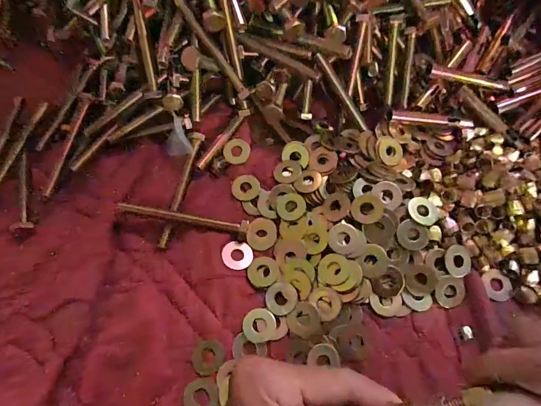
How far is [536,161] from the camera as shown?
0.302 meters

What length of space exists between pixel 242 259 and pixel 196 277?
3.8cm

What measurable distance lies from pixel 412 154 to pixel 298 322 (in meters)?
0.185

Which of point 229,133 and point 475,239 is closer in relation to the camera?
point 475,239

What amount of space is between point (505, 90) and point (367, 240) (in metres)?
0.200

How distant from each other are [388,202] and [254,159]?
12.2 centimetres

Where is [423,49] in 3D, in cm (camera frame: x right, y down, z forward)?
(15.2, -15.3, 35.4)

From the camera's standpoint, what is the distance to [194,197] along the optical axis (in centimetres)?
30.7

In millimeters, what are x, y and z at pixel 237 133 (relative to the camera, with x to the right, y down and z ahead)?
(-31, -64, 331)

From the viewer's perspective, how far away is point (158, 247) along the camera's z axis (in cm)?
28.8

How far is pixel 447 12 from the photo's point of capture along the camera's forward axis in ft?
1.099

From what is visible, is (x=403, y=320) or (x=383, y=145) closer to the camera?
(x=403, y=320)

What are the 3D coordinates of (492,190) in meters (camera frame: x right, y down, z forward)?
(0.179, -0.010, 0.285)

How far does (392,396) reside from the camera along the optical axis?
18.1 centimetres

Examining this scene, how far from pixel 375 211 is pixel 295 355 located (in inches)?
4.90

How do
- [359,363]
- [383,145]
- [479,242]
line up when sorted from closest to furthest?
[359,363] → [479,242] → [383,145]

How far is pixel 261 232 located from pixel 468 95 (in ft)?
0.746

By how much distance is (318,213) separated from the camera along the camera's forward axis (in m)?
0.295

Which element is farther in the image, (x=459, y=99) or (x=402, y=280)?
(x=459, y=99)

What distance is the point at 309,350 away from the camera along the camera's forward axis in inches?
10.16

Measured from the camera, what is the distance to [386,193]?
287mm

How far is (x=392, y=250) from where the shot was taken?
10.95 inches

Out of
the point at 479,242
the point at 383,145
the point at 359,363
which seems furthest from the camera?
the point at 383,145
